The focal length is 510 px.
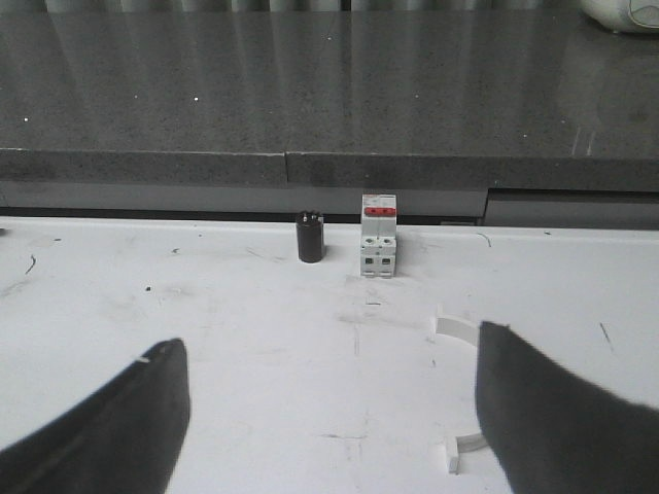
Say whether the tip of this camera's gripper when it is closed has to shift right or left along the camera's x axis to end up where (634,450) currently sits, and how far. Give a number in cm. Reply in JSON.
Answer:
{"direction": "right", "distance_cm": 3.8}

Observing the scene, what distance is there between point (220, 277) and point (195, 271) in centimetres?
3.1

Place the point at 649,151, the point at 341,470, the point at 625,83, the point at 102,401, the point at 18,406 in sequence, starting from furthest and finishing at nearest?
1. the point at 625,83
2. the point at 649,151
3. the point at 18,406
4. the point at 341,470
5. the point at 102,401

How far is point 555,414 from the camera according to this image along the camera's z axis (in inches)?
3.24

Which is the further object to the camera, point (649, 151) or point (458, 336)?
point (649, 151)

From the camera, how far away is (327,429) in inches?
15.49

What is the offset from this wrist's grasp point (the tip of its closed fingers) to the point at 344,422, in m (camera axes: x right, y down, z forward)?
(0.011, 0.115, 0.282)

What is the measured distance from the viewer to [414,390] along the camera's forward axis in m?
0.420

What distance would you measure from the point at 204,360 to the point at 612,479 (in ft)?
1.372

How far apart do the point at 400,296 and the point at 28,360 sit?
34.6cm

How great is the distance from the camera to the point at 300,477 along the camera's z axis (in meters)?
0.364

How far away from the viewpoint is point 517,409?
0.096 meters

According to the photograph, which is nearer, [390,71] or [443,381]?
[443,381]

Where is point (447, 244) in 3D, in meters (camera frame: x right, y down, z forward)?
(0.136, 0.010, 0.572)

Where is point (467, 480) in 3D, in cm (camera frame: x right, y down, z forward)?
(10.0, 17.2, 36.0)

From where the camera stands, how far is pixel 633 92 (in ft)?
2.145

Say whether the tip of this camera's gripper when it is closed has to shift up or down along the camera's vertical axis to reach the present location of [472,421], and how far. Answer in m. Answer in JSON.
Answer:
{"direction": "down", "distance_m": 0.112}

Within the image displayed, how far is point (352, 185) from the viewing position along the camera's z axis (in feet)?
1.875

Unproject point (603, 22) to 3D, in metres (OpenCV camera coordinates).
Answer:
(0.461, -0.354, 0.849)

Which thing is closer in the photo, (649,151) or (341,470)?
(341,470)

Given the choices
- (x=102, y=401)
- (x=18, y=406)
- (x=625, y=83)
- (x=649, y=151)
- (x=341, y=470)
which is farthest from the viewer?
(x=625, y=83)

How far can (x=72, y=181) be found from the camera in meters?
0.604

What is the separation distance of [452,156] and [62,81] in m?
0.578

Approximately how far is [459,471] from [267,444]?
0.142 meters

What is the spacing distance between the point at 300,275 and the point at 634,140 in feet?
1.266

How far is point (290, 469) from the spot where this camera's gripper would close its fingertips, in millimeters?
289

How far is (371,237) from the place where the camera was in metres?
0.514
